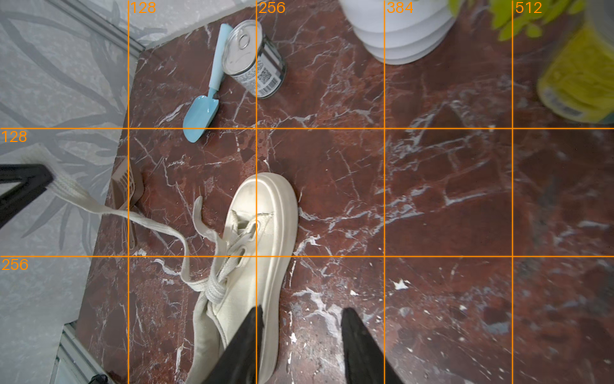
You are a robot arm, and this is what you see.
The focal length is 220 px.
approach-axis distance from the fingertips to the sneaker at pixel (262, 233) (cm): 14
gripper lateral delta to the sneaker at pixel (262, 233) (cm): left 4
